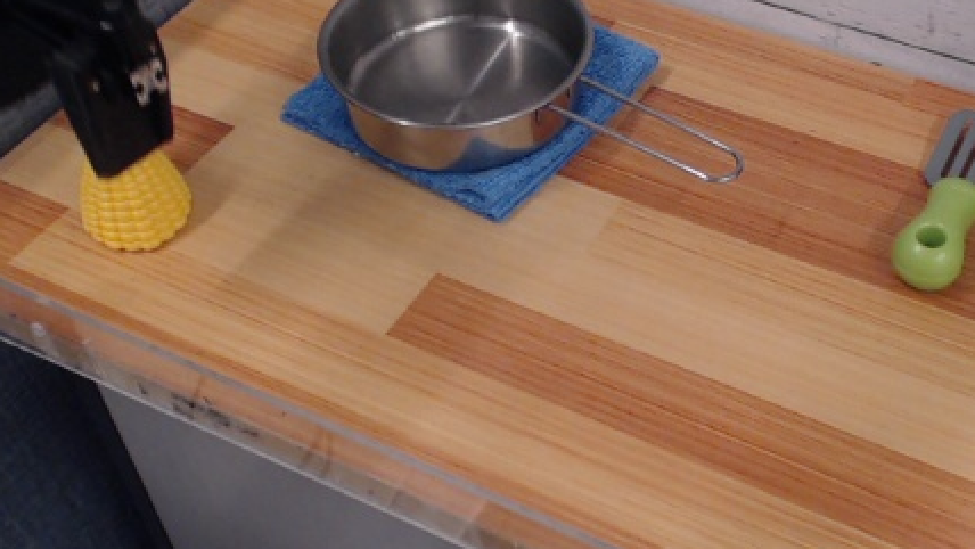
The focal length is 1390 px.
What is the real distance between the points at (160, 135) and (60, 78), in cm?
4.4
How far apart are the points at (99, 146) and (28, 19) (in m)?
0.04
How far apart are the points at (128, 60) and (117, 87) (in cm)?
1.5
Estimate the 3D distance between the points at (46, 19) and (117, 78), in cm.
3.1
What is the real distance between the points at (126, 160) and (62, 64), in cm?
4.6
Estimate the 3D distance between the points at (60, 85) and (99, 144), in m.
0.02
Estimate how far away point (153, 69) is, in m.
0.38
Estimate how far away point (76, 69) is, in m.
0.38
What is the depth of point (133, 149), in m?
0.42
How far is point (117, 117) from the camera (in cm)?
40.6
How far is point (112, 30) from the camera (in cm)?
37.2
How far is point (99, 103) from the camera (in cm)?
38.7
